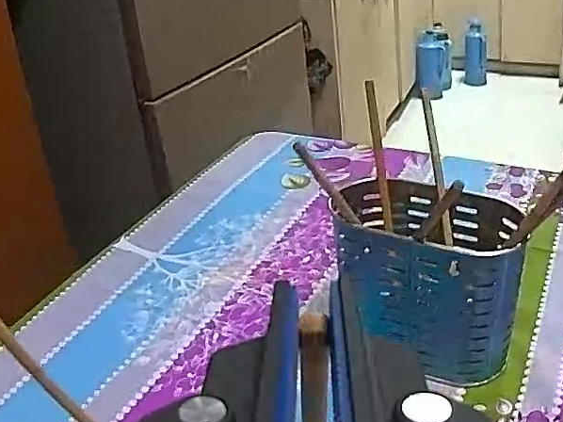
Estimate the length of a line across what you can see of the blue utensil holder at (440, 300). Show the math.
Real size ≈ 13.7 cm
Opposite edges: (339, 263), (516, 299)
Size in pixels = √((516 − 339)² + (299 − 263)²) = 181 px
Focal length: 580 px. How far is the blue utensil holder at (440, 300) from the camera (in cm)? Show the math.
Distance = focal length × real size / size in pixels = 580 × 13.7 / 181 = 43.9 cm
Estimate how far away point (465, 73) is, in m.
3.116
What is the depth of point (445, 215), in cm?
44.3
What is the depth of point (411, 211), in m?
0.460
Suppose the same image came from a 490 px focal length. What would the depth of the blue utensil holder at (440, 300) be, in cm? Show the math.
Distance = focal length × real size / size in pixels = 490 × 13.7 / 181 = 37.1 cm
